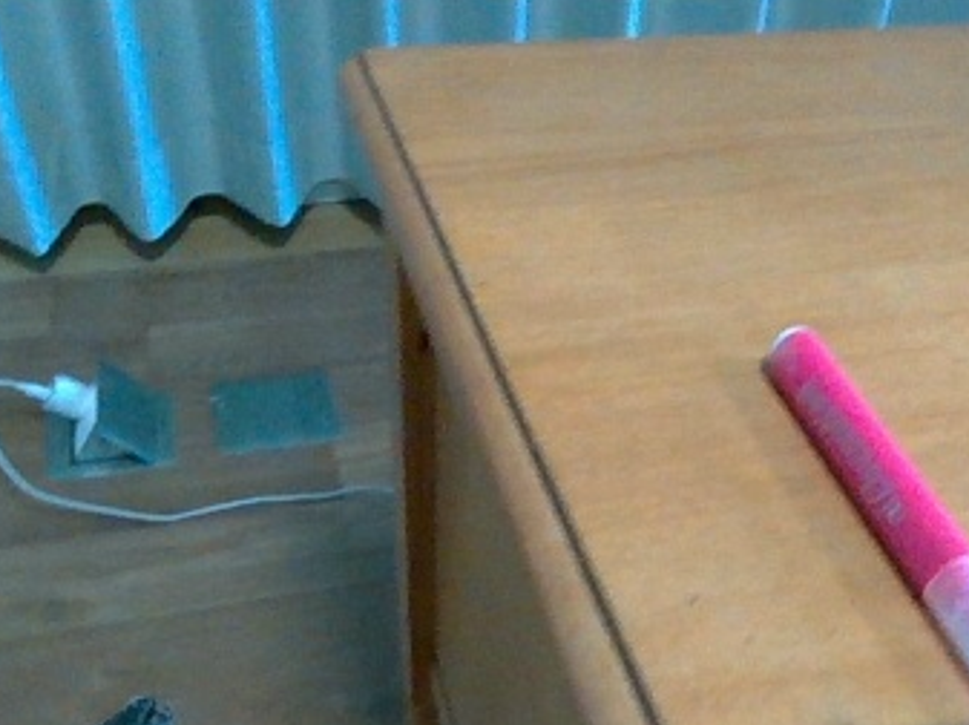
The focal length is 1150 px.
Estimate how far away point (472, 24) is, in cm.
140.9
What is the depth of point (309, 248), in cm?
151.0
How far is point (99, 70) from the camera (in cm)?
131.6
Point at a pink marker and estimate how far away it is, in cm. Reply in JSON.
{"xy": [912, 519], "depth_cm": 28.7}
